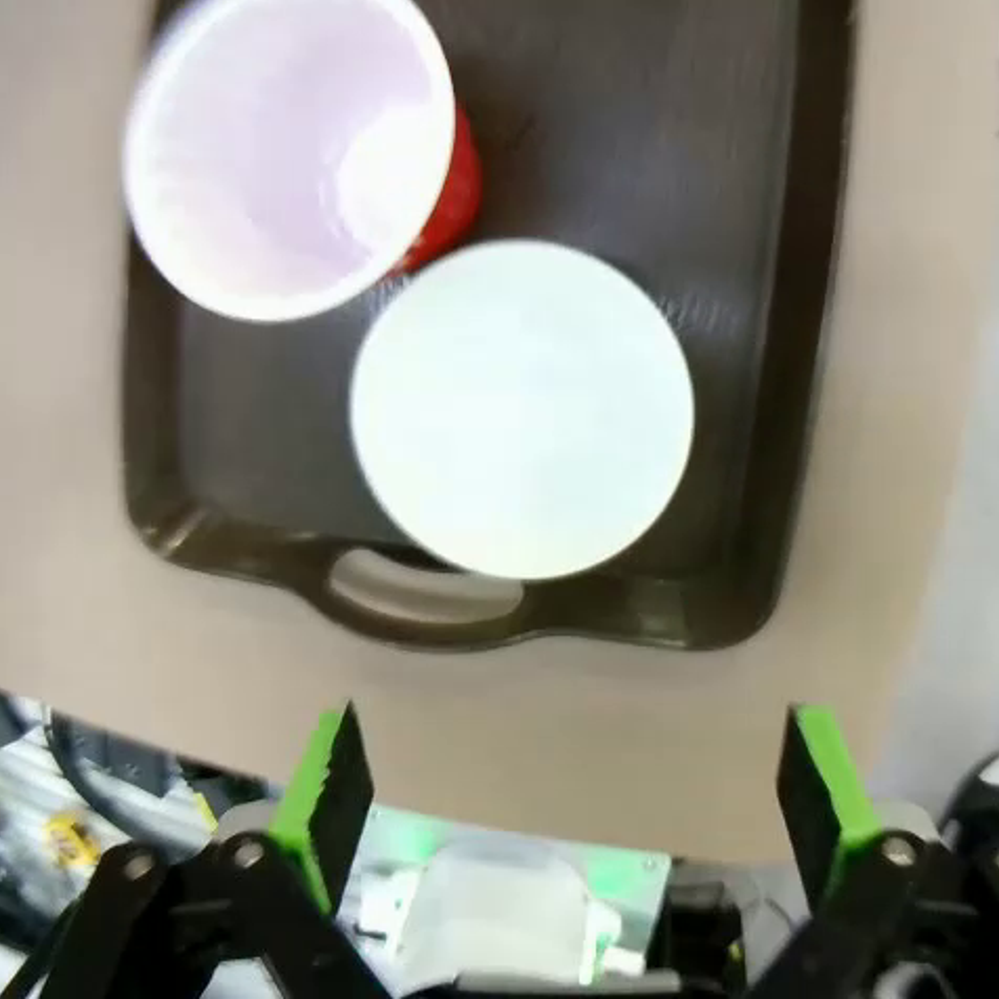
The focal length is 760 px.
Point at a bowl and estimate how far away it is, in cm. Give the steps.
Pixel: (523, 408)
Endpoints: (395, 294), (649, 527)
Apparent size = √((649 − 395)² + (527 − 294)²) = 345 px
True size ≈ 11.5 cm
Depth = focal length × true size / apparent size = 760 × 11.5 / 345 = 25.3 cm
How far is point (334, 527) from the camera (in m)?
0.328
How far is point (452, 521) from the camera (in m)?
0.263
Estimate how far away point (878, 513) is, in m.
0.299
